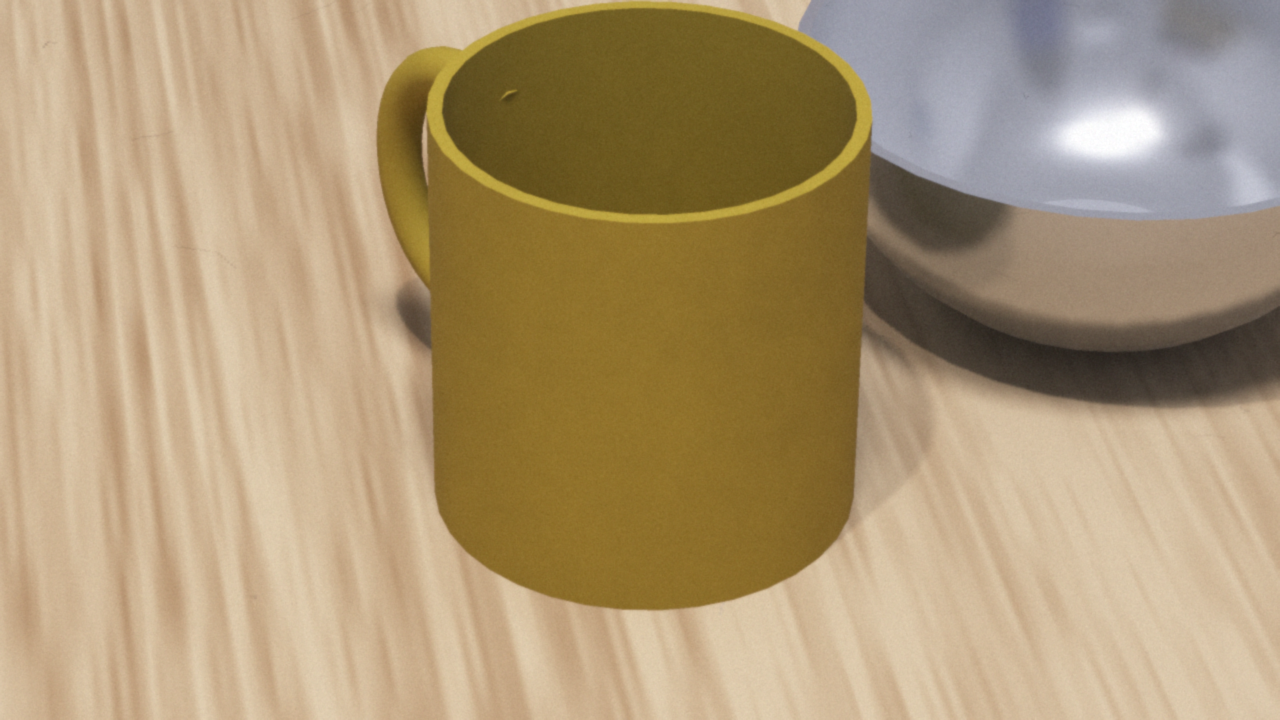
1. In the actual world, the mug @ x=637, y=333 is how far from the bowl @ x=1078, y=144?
roughly 20.6 cm
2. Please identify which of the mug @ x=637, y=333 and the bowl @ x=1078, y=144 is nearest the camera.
the mug
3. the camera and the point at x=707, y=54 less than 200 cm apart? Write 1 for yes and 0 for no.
1
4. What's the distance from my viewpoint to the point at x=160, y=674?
roughly 77.9 cm
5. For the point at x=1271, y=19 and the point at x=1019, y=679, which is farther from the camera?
the point at x=1271, y=19
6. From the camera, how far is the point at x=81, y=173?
roughly 93.8 cm
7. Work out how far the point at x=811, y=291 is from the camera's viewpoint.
roughly 77.2 cm
